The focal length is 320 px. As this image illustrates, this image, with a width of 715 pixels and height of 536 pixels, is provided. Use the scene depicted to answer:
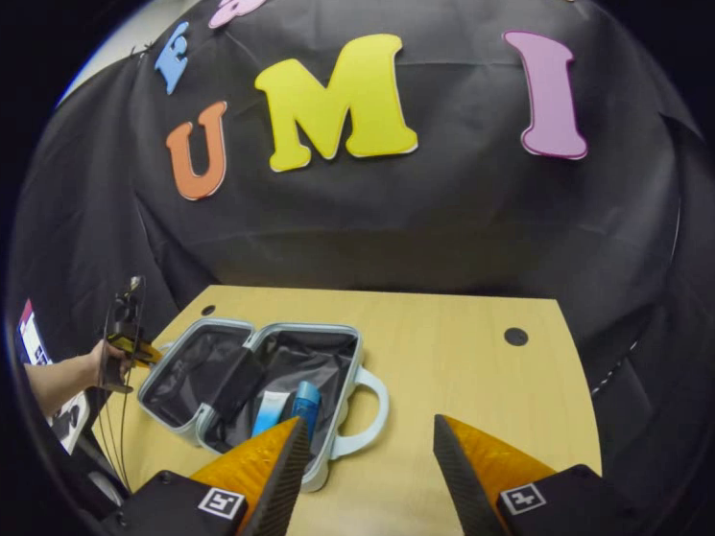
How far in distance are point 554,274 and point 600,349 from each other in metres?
0.386

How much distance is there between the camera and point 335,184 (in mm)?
780

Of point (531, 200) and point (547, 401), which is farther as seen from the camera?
point (531, 200)

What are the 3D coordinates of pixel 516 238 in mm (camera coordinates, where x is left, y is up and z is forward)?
(-388, 98, 708)

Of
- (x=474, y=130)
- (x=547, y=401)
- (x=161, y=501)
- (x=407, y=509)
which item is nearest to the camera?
(x=161, y=501)

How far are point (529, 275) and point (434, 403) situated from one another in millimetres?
478

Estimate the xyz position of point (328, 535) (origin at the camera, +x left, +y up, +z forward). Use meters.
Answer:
(0.047, -0.423, 0.287)

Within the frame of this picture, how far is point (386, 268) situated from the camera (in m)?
0.865

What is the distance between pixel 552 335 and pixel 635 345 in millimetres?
506

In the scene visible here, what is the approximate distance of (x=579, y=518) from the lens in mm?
39

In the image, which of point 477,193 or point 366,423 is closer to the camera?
point 366,423

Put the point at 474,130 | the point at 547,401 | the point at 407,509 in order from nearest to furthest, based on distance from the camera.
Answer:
the point at 407,509 < the point at 547,401 < the point at 474,130

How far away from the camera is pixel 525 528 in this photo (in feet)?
0.138

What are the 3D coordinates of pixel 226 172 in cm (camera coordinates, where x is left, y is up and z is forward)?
(37.5, 33.3, 83.2)

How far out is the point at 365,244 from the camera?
847mm

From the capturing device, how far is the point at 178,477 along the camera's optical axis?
0.217 ft

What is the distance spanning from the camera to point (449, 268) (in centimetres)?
81.2

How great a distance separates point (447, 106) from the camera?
60.4 cm

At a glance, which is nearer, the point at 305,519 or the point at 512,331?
the point at 305,519

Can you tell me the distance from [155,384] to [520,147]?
0.996 m

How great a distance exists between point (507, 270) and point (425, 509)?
0.662 m

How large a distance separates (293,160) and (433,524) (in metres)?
0.906

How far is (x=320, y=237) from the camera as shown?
0.868 metres
